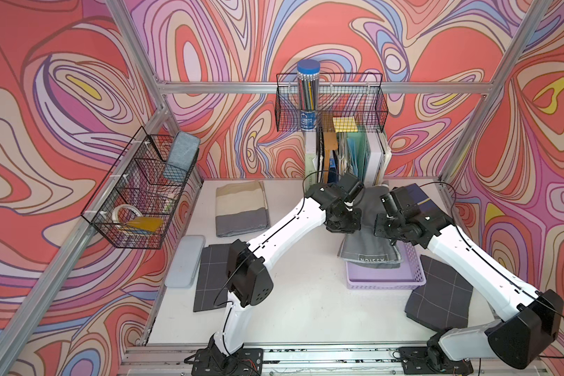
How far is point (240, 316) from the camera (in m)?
0.568
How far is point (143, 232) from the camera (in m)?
0.646
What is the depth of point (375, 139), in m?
0.995
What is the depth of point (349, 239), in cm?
79.1
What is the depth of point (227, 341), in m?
0.614
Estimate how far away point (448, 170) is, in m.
1.216
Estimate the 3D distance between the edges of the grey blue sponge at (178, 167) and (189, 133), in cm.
11.5
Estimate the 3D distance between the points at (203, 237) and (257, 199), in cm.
26.8
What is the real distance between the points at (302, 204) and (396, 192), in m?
0.223
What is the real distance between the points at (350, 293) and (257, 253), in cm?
49.7
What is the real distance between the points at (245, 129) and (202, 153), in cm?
24.5
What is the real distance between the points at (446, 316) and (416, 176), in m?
0.672
